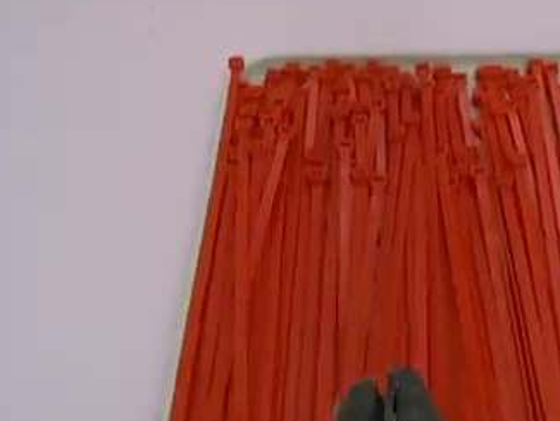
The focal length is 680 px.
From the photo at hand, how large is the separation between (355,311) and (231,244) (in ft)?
0.237

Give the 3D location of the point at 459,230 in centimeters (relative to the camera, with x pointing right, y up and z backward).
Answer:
(8.9, -1.0, -32.8)

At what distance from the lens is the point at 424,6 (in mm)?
472

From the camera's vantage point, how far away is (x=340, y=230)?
0.337 meters

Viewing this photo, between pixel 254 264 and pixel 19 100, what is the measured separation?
0.204 meters

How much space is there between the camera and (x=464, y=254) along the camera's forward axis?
0.320 meters

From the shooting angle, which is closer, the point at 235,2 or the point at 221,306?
the point at 221,306

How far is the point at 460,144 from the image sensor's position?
36.6cm

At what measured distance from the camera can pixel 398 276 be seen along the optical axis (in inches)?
12.47

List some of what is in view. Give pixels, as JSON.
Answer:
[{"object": "loose ties", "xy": [472, 263]}]

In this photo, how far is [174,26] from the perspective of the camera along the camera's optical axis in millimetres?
477

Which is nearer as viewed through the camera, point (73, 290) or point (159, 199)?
point (73, 290)

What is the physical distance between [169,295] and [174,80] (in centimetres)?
16.2

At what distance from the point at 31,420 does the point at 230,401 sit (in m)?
0.082

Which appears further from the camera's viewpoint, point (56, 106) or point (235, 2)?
point (235, 2)

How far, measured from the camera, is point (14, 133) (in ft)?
1.366

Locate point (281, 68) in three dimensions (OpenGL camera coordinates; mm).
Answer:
(2, 89, -422)

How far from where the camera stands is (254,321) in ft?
1.025
